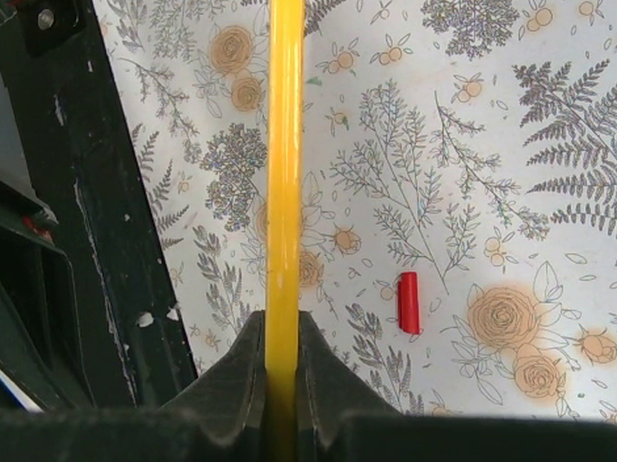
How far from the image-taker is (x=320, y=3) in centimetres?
39.6

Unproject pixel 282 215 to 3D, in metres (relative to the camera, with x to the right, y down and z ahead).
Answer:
(-0.005, -0.003, 0.104)

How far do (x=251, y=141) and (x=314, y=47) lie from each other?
84 millimetres

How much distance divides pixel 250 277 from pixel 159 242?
91 mm

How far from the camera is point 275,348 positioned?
10.0 centimetres

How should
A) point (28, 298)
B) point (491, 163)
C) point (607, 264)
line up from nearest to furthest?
point (28, 298) < point (607, 264) < point (491, 163)

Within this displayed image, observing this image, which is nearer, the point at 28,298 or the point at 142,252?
the point at 28,298

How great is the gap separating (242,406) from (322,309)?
0.985ft

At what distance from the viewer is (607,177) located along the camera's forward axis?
32.2 cm

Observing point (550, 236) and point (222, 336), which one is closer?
point (550, 236)

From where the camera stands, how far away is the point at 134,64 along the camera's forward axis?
1.487 ft

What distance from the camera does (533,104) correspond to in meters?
0.339

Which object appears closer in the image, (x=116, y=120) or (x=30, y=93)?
(x=116, y=120)

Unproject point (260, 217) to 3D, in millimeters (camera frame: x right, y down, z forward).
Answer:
(-37, -10, 399)

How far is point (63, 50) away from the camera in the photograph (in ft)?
1.592

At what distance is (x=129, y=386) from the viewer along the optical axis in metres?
0.432

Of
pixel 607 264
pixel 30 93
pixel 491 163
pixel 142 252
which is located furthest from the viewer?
pixel 30 93

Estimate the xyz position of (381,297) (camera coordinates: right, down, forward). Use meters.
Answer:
(0.051, 0.047, 0.363)

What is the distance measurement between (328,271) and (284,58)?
11.12 inches

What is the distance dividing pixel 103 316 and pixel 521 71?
38.2cm

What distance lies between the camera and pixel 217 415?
0.075 meters

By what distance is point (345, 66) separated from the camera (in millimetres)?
385

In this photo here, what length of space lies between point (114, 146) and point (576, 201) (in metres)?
0.367
